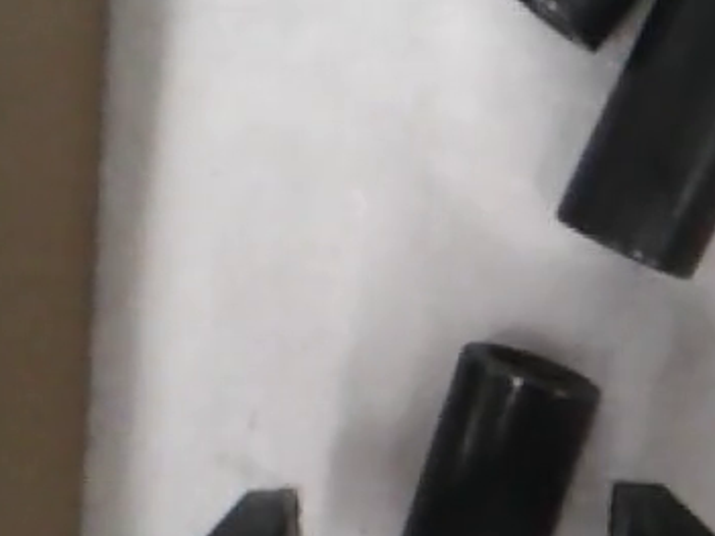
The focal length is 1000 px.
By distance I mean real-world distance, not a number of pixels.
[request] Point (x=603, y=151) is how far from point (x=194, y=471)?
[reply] 77 millimetres
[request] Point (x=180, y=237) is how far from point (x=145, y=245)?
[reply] 6 millimetres
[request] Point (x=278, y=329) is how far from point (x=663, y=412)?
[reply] 55 millimetres
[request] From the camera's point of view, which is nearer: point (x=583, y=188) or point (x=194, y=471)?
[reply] Point (x=583, y=188)
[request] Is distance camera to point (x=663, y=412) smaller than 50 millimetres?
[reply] No
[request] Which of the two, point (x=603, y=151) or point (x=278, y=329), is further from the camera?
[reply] Point (x=278, y=329)
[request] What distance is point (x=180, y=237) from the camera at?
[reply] 151 millimetres
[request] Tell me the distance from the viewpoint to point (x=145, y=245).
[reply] 153 millimetres
